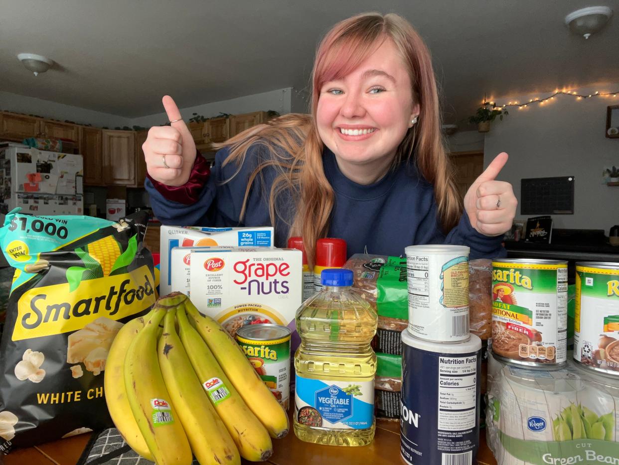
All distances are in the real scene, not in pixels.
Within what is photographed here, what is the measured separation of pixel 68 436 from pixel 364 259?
555mm

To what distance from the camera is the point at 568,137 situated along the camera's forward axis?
4344 mm

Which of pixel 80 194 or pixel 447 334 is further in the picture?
pixel 80 194

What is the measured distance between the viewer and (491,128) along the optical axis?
4.84 metres

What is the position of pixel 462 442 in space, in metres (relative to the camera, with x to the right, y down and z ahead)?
(0.19, 0.26, 0.48)

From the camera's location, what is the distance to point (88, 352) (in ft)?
1.83

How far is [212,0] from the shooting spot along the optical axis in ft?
8.75

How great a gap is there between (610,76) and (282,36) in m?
3.32

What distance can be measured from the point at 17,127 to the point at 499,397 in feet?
18.8

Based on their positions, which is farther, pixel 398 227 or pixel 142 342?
pixel 398 227

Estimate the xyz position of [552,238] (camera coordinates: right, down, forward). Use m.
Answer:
(2.70, 0.07, 4.29)

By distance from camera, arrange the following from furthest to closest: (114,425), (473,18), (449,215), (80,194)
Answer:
(80,194) → (473,18) → (449,215) → (114,425)

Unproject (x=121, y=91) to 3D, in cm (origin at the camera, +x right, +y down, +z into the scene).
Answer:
(-230, -172, 471)

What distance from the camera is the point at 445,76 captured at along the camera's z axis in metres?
3.95

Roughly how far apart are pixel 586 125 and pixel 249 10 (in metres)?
3.78

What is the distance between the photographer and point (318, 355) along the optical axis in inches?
23.2

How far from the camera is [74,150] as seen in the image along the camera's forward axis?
16.6 ft

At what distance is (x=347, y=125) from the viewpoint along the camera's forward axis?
0.92 meters

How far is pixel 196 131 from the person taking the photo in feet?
16.7

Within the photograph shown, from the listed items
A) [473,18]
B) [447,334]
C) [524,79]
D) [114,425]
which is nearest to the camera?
[447,334]

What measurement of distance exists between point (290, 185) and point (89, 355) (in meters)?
0.70

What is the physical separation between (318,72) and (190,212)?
0.50m

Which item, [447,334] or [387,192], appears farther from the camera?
[387,192]
